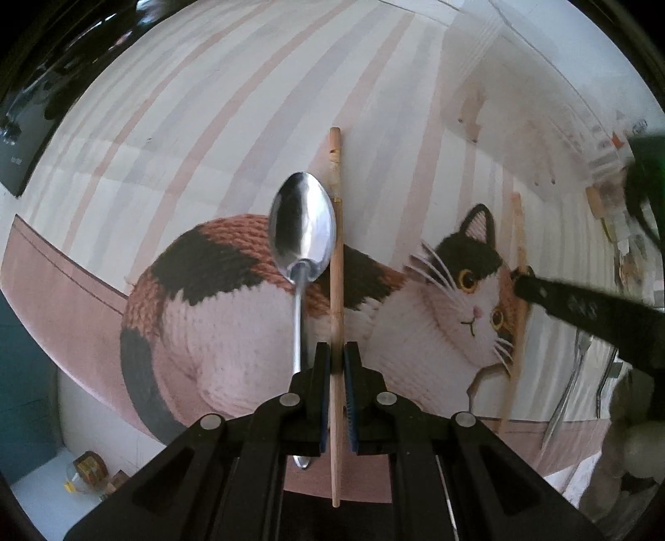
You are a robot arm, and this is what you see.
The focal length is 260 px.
**Question:** What depth would a depth sensor at the camera report for point (245, 108) in cm?
**Answer:** 13.6 centimetres

**Question:** Checking: how far is point (204, 247) from my camera right now in cm?
**Answer:** 12.6 centimetres

**Question:** How far from the camera would you say point (330, 77) is in cm?
**Answer:** 15.0 centimetres

**Question:** Looking at this photo, what's the depth of point (190, 395) in cm?
**Answer:** 11.7 centimetres

**Question:** If I'm looking through this camera, how far away is point (545, 288) in cm?
**Answer:** 13.3 centimetres

**Question:** Say whether point (314, 207) is located less than 16 centimetres from the camera that shot this. Answer yes or no.
**Answer:** yes

**Question:** how far away is point (388, 264) from the camera in this shot
Report lengths in cm.
**Answer:** 14.3 centimetres

